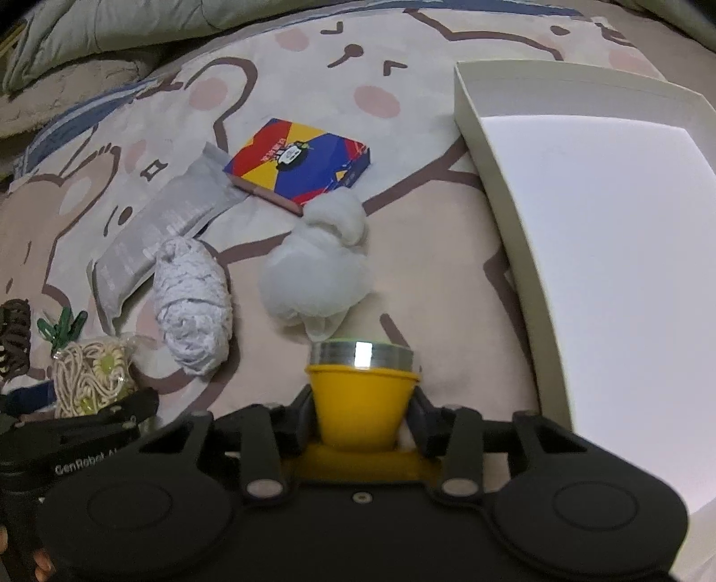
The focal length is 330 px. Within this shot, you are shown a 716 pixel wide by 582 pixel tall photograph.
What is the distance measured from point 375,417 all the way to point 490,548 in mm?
70

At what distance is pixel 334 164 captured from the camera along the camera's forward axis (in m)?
0.193

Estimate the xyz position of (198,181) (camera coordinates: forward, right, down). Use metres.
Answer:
(0.225, -0.132, -0.101)

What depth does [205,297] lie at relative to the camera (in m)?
0.156

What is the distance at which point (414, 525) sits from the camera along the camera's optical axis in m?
0.047

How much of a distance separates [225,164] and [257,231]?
3.22 inches

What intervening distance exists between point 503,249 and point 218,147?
0.237 metres

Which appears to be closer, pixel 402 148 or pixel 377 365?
pixel 377 365

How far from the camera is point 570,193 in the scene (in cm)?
17.7

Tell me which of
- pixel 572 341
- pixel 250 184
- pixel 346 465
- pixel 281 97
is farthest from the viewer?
pixel 281 97

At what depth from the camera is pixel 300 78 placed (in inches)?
9.55

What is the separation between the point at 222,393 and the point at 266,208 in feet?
0.401

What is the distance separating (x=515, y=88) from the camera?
18.1 centimetres

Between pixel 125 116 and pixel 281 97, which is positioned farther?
pixel 125 116

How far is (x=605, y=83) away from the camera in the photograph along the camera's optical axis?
0.533ft

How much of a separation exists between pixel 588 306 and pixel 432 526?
16.1 centimetres

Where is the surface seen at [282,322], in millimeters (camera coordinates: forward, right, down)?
(182, -46, 8)

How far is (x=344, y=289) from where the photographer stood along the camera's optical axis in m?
0.156

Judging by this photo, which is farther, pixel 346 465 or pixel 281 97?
pixel 281 97

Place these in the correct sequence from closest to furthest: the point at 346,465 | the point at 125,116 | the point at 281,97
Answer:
the point at 346,465 < the point at 281,97 < the point at 125,116

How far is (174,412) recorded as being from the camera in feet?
0.566

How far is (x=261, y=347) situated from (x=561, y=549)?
0.560 feet

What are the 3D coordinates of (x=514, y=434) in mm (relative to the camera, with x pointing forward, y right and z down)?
(81, 42, 35)
